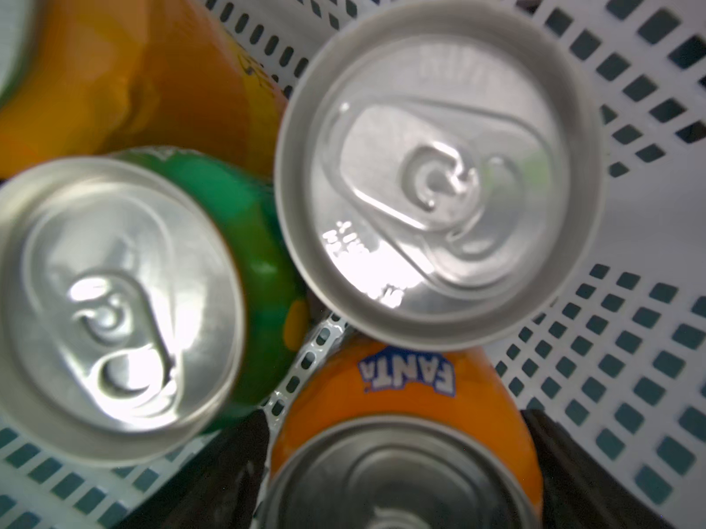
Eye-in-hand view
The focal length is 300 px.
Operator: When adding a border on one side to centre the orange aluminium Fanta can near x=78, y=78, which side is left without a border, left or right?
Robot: Right.
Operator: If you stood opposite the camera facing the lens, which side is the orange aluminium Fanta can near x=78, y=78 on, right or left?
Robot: Right.
